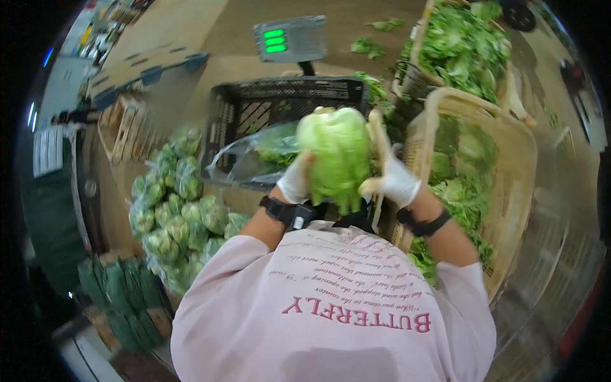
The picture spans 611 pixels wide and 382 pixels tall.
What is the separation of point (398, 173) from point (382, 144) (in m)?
0.054

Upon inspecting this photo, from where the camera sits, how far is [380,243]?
0.295 meters

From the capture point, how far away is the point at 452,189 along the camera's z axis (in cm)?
50.7

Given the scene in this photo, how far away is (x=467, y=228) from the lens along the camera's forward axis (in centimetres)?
45.5

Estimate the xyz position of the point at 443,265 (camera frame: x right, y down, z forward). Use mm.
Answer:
(244, 134, 296)

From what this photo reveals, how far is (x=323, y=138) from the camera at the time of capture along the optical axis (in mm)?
282

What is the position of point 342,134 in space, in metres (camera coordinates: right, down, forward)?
(0.041, -0.092, 0.282)

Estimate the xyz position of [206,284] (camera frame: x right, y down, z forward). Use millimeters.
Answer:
(-143, 118, 209)

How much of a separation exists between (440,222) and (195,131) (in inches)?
69.00

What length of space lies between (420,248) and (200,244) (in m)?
1.463

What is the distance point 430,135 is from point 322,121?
0.929 ft

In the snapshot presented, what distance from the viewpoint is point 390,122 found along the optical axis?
1.115m

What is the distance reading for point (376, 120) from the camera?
293mm

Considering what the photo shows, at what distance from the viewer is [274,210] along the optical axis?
36.6 centimetres

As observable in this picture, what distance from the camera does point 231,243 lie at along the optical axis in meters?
0.331

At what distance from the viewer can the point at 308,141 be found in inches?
11.52

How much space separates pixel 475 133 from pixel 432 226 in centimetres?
45.0

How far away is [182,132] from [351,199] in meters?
1.649
